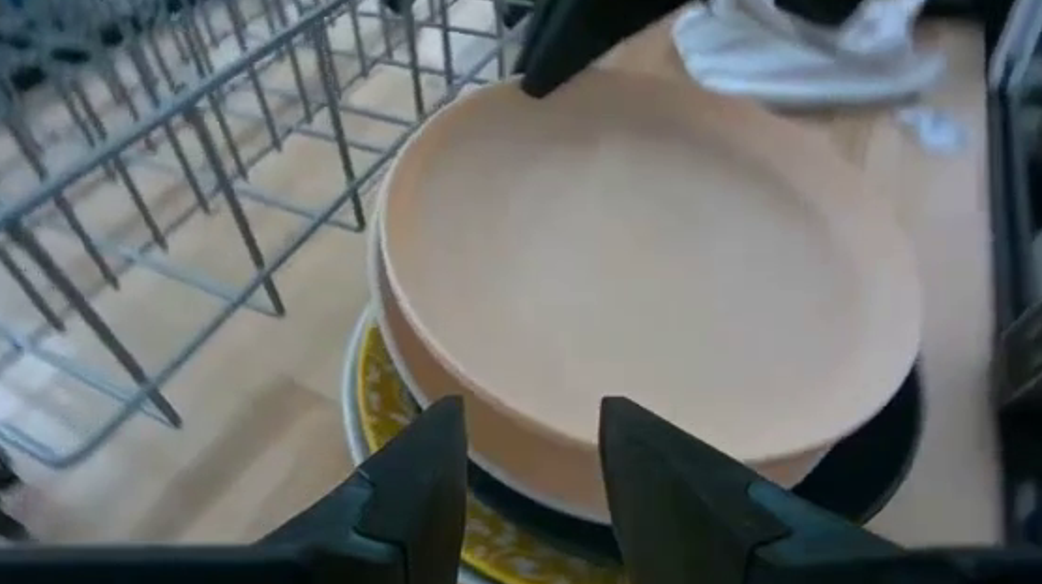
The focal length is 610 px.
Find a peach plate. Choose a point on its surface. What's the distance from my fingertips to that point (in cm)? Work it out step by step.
Where the fingertips would meet: at (536, 420), depth ≈ 11.0 cm
Peach plate: at (643, 270), depth ≈ 23.4 cm
Forward = object depth - fingertip depth = 23.4 - 11.0 = 12.4 cm
Right of the fingertips ≈ 5.3 cm
Down from the fingertips ≈ -3.6 cm
Straight-line distance = √(forward² + right² + down²) = √(12.4² + 5.3² + (-3.6)²) = 14.0 cm
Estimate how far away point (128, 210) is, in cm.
40.4
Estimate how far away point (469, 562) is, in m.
0.21
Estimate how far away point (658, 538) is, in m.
0.08
